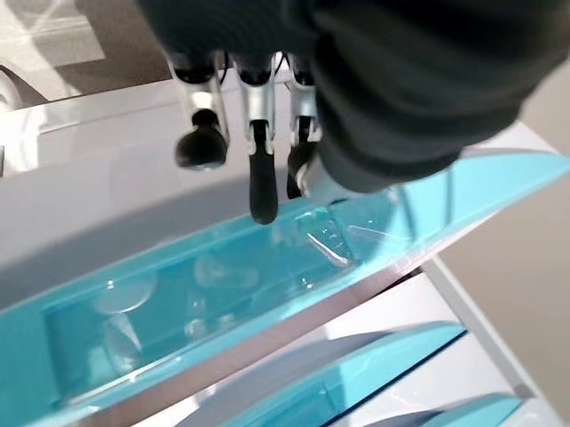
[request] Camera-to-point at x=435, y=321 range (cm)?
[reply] 23
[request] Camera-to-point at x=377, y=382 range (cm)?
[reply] 20
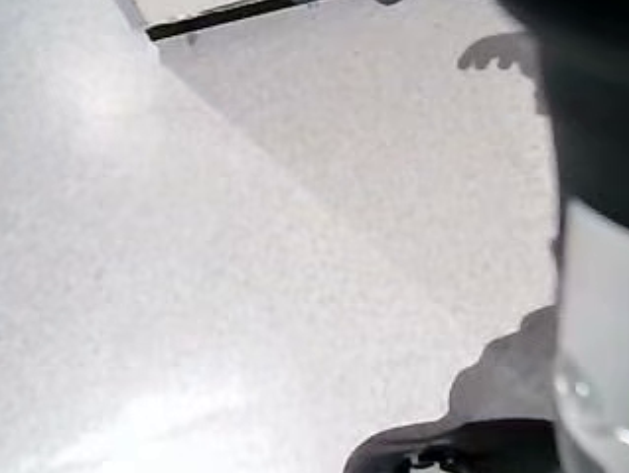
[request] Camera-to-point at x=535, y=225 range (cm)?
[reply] 50
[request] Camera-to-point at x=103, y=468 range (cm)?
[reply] 46
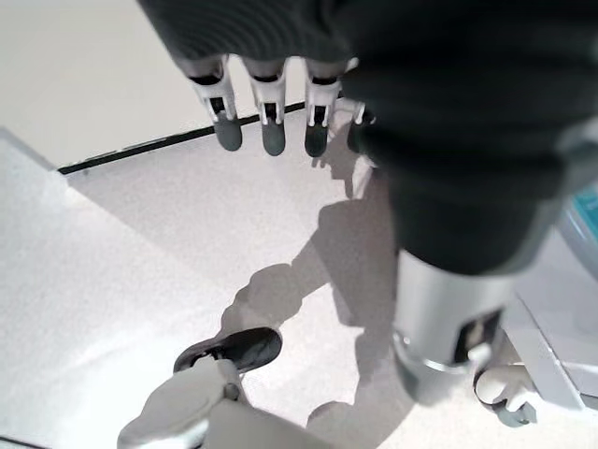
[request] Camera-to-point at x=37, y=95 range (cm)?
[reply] 37
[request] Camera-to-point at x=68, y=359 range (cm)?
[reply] 46
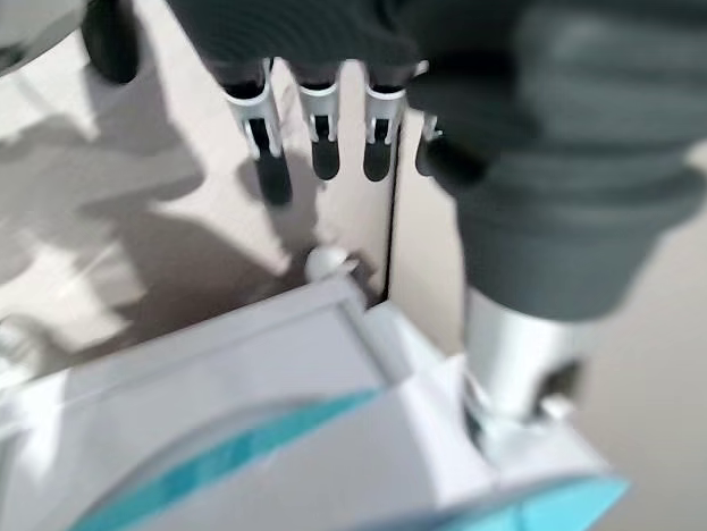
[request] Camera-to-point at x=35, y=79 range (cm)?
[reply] 42
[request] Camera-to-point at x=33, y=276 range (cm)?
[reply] 49
